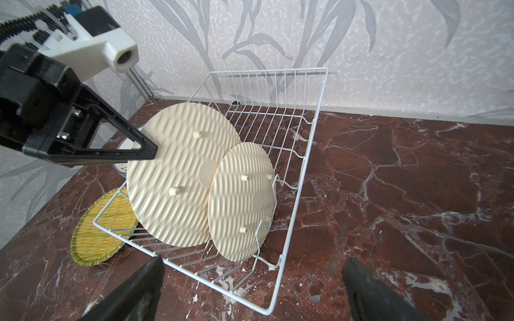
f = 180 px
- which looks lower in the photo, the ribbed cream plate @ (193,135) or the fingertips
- The fingertips are lower in the photo.
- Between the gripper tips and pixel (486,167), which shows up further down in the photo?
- In the photo, the gripper tips appear further down.
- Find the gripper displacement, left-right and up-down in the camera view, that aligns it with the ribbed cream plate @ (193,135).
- 7.5 centimeters left and 1.3 centimeters up, roughly.
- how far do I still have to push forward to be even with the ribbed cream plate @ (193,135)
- 15.6 centimeters ahead.
